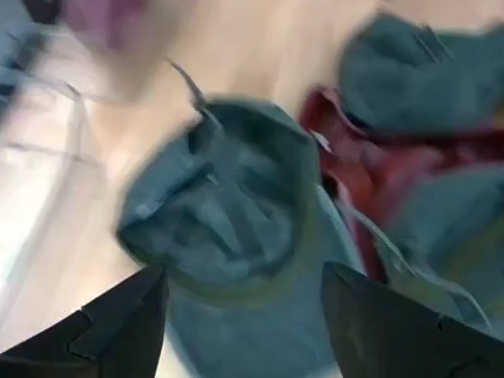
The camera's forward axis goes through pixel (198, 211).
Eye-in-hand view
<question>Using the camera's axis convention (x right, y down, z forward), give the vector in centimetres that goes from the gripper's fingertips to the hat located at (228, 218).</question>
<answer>(1.7, -1.2, 24.8)</answer>
